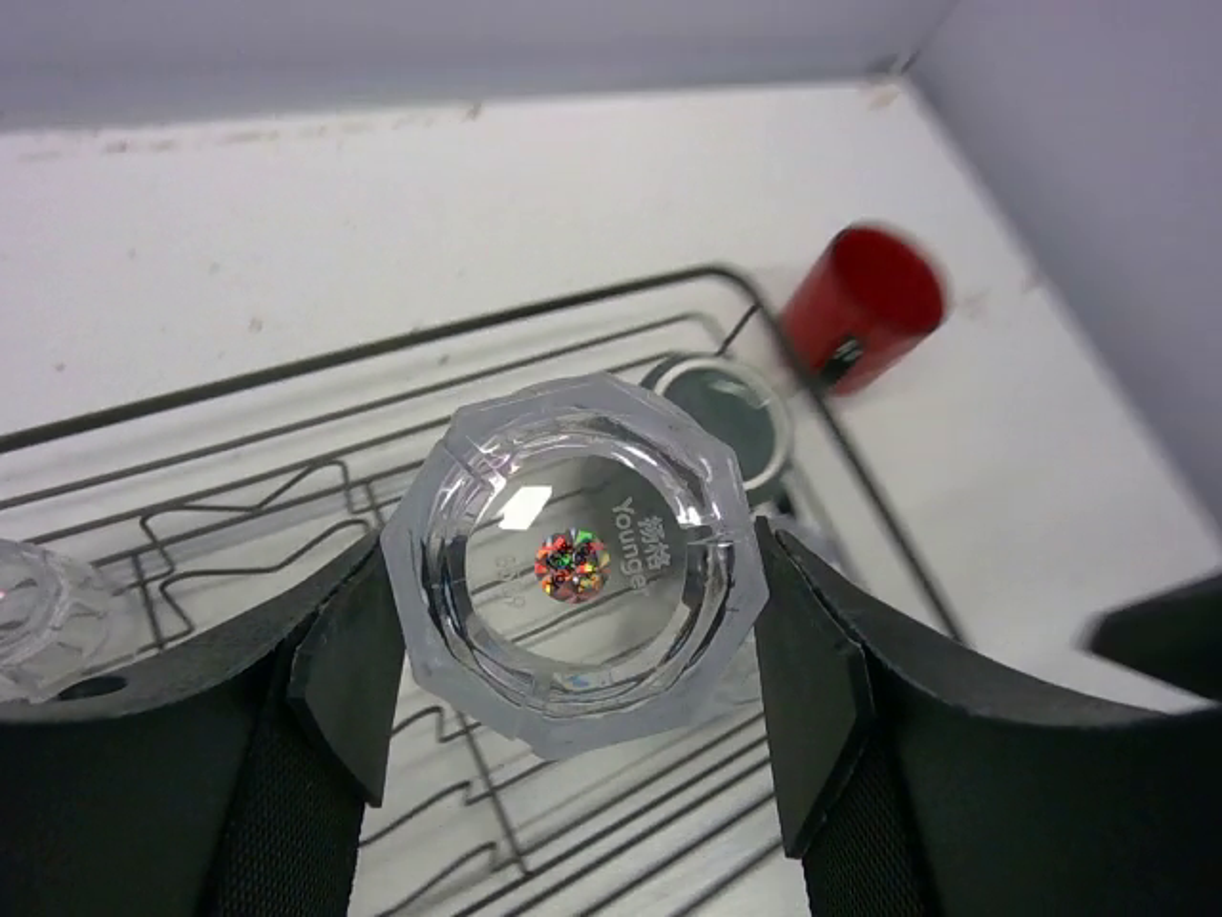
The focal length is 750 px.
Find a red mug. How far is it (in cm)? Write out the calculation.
Location: (842, 339)
Edges: (821, 258), (903, 354)
Apparent span = sqrt((903 - 821)**2 + (354 - 258)**2) = 126 px
Real span ~ 8.0 cm
Distance = focal length * real span / apparent span = 750 * 8.0 / 126 = 47.6 cm
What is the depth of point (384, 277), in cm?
47.0
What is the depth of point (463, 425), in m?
0.125
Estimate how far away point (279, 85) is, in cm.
51.7
